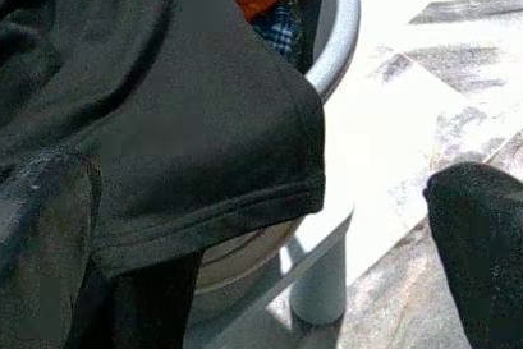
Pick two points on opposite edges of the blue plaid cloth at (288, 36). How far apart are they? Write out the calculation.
Actual size: about 3.7 cm
Edge pixels: (271, 7), (299, 53)
Apparent size = sqrt((299 - 271)^2 + (53 - 7)^2) = 54 px
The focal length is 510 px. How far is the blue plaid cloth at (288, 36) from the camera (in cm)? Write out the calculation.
Depth = focal length * actual size / apparent size = 510 * 3.7 / 54 = 34.9 cm
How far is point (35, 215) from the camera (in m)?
0.072
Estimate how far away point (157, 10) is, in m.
0.277
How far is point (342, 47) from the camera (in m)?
0.280
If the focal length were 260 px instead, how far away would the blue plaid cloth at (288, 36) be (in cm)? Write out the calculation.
Depth = focal length * actual size / apparent size = 260 * 3.7 / 54 = 17.8 cm
